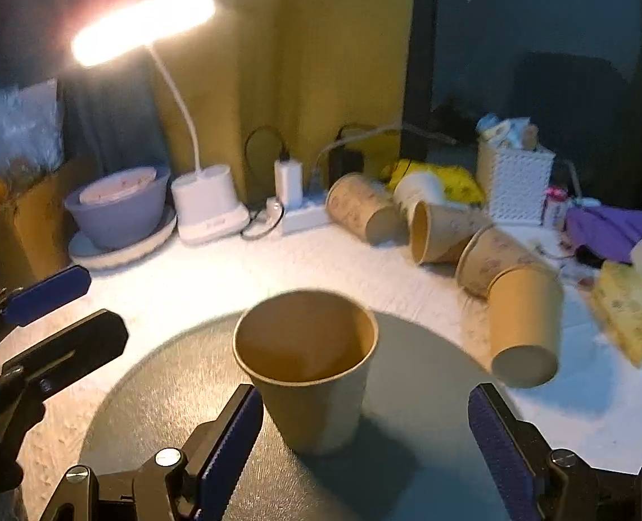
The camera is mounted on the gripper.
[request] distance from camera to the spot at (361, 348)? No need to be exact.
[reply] around 7 inches
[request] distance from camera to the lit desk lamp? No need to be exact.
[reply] around 19 inches
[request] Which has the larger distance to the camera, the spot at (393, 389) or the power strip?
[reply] the power strip
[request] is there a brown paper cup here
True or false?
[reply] true
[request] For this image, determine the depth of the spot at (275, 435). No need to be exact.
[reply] around 8 inches
